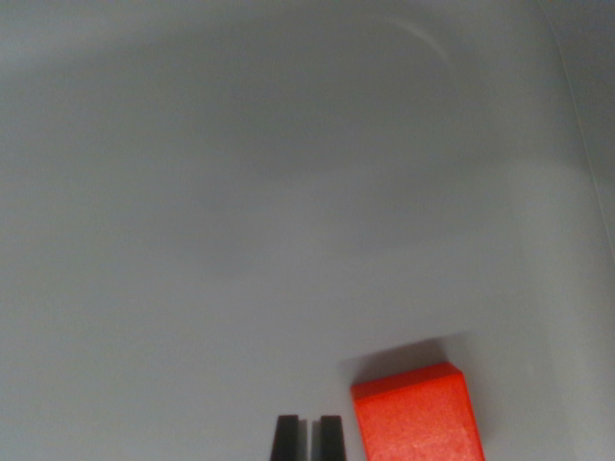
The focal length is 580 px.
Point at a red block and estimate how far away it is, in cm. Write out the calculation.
Pixel: (417, 414)
Edges: (361, 437), (473, 409)
Size in the image = √((473 - 361)² + (437 - 409)²) = 115 px
Actual size ≈ 4.5 cm
Depth = focal length × actual size / size in the image = 580 × 4.5 / 115 = 22.7 cm
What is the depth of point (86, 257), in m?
0.243
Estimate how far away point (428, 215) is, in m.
0.247
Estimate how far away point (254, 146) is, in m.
0.244
